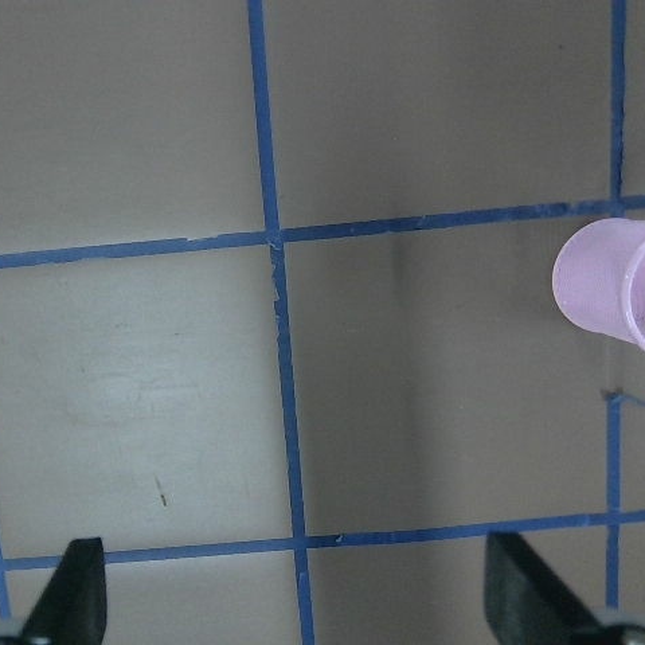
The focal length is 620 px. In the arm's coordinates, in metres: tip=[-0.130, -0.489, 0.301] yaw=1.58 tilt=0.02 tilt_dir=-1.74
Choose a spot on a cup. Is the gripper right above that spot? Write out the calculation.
Cup: pixel (616, 288)
Spot straight below the gripper: (270, 357)
Error right in the picture: about 0.198 m
Error up in the picture: about 0.052 m
Picture right, in the arm's axes = (cos(yaw), sin(yaw)) = (cos(1.58), sin(1.58)) = (-0.009, 1.000)
Picture up, in the arm's axes = (-sin(yaw), cos(yaw)) = (-1.000, -0.009)
Move = error right * picture right + error up * picture up = 0.198 * (-0.009, 1.000) + 0.052 * (-1.000, -0.009) = (-0.054, 0.198) m
New position = tip + move = (-0.130, -0.489) + (-0.054, 0.198) = (-0.184, -0.291) m
Distance to move = sqrt((-0.054)^2 + 0.198^2) = 0.205 m
Lined up (within 0.02 m)? 0.205 >= 0.02, so no
